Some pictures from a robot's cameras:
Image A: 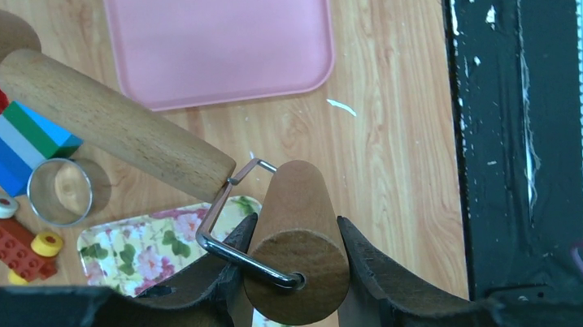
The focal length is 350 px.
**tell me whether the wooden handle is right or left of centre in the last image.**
left

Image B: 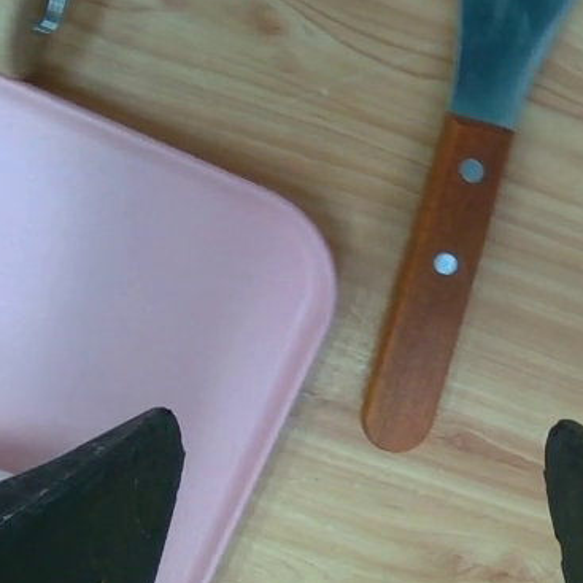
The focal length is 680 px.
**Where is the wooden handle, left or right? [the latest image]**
right

